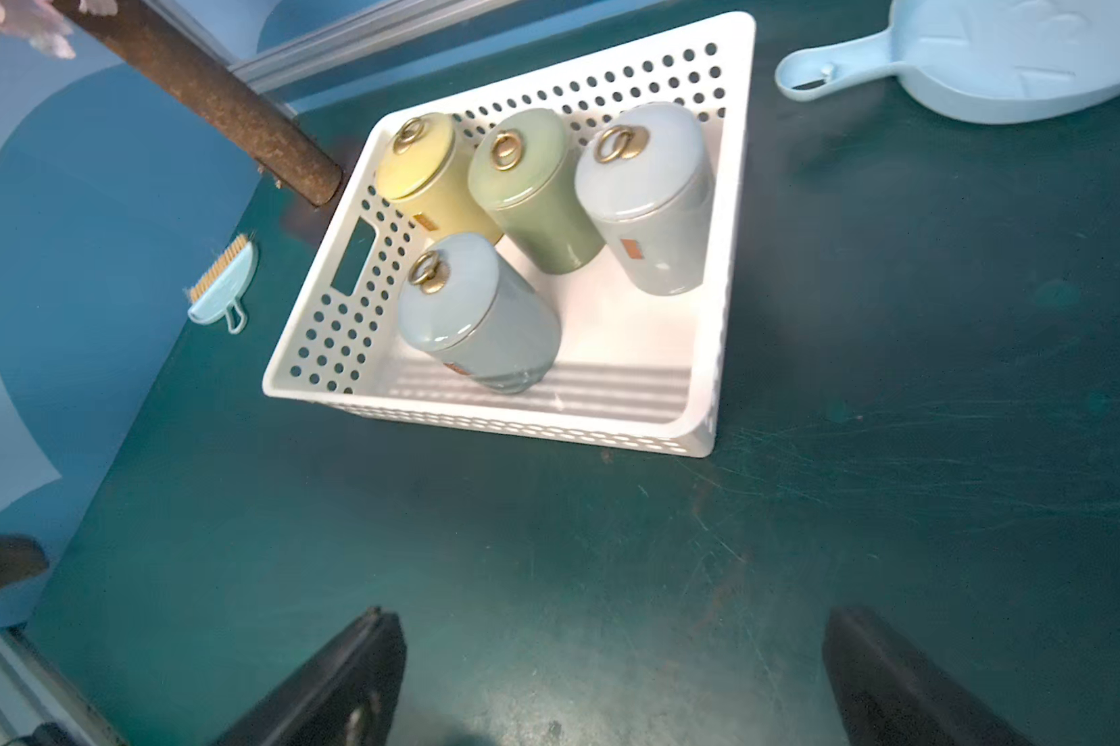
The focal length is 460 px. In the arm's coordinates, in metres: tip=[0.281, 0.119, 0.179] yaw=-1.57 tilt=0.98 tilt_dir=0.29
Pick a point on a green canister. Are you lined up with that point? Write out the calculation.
Green canister: at (524, 159)
Spot straight below the gripper: (742, 637)
Gap right in the image ≈ -0.094 m
Gap up in the image ≈ 0.263 m
Image right, in the arm's axes = (cos(yaw), sin(yaw)) = (cos(-1.57), sin(-1.57)) = (0.001, -1.000)
Image up, in the arm's axes = (-sin(yaw), cos(yaw)) = (1.000, 0.001)
Move = gap right × image right + gap up × image up = -0.094 × (0.001, -1.000) + 0.263 × (1.000, 0.001) = (0.263, 0.094) m
Goal = tip + move = (0.281, 0.119) + (0.263, 0.094) = (0.544, 0.213) m
Length of the move = √(0.263² + 0.094²) = 0.279 m
Lined up (within 0.02 m)? 0.279 ≥ 0.02, so no
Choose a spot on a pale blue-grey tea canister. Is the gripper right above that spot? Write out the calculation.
Pale blue-grey tea canister: at (475, 316)
Spot straight below the gripper: (742, 637)
Gap right in the image ≈ -0.126 m
Gap up in the image ≈ 0.162 m
Image right, in the arm's axes = (cos(yaw), sin(yaw)) = (cos(-1.57), sin(-1.57)) = (0.001, -1.000)
Image up, in the arm's axes = (-sin(yaw), cos(yaw)) = (1.000, 0.001)
Move = gap right × image right + gap up × image up = -0.126 × (0.001, -1.000) + 0.162 × (1.000, 0.001) = (0.162, 0.126) m
Goal = tip + move = (0.281, 0.119) + (0.162, 0.126) = (0.443, 0.245) m
Length of the move = √(0.162² + 0.126²) = 0.205 m
Lined up (within 0.02 m)? 0.205 ≥ 0.02, so no
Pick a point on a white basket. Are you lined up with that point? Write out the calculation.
White basket: at (628, 390)
Spot straight below the gripper: (742, 637)
Gap right in the image ≈ -0.059 m
Gap up in the image ≈ 0.141 m
Image right, in the arm's axes = (cos(yaw), sin(yaw)) = (cos(-1.57), sin(-1.57)) = (0.001, -1.000)
Image up, in the arm's axes = (-sin(yaw), cos(yaw)) = (1.000, 0.001)
Move = gap right × image right + gap up × image up = -0.059 × (0.001, -1.000) + 0.141 × (1.000, 0.001) = (0.141, 0.059) m
Goal = tip + move = (0.281, 0.119) + (0.141, 0.059) = (0.422, 0.178) m
Length of the move = √(0.141² + 0.059²) = 0.153 m
Lined up (within 0.02 m)? 0.153 ≥ 0.02, so no
